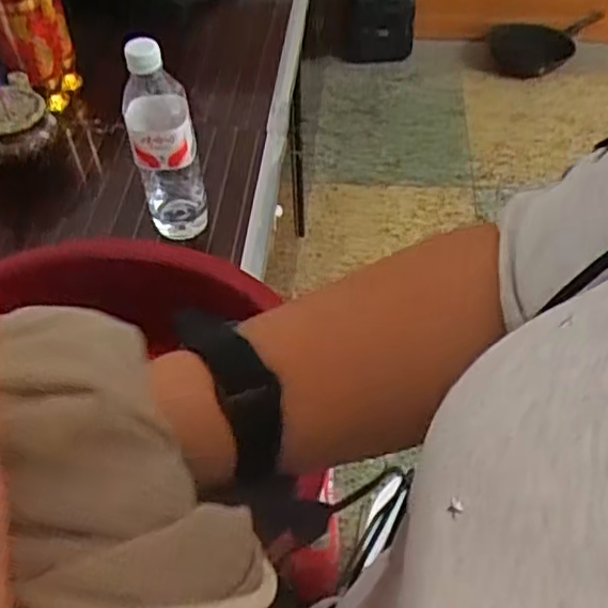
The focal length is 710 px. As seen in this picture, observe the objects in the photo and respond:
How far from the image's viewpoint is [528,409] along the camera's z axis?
0.214 meters

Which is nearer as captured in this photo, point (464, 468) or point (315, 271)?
point (464, 468)

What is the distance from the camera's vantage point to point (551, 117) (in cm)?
255.9

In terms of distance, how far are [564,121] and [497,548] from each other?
257.7 centimetres

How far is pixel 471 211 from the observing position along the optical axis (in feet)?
7.665

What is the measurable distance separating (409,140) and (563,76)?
642 millimetres

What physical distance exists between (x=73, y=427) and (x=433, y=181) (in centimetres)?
238.6

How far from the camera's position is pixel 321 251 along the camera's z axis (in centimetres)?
221.7

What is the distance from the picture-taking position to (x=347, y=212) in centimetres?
237.9

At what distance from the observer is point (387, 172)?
8.263 ft

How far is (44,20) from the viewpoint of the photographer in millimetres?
1026

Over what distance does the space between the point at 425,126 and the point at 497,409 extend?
259.6cm

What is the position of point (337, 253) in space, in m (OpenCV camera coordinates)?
(0.105, -0.159, 2.256)

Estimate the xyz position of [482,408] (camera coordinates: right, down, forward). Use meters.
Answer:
(0.059, 0.035, 0.234)

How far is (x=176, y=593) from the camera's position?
0.175 m

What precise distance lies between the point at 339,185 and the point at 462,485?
7.632 ft

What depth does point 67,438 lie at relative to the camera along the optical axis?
18.6cm

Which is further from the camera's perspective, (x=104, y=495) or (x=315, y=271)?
(x=315, y=271)

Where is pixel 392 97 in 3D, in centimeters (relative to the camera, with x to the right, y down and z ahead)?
(34.8, -80.8, 280.4)

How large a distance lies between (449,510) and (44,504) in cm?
12.4

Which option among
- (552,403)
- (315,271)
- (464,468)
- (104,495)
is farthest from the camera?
(315,271)

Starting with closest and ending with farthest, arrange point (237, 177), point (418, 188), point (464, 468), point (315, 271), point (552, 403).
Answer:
point (552, 403), point (464, 468), point (237, 177), point (315, 271), point (418, 188)

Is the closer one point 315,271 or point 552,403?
point 552,403
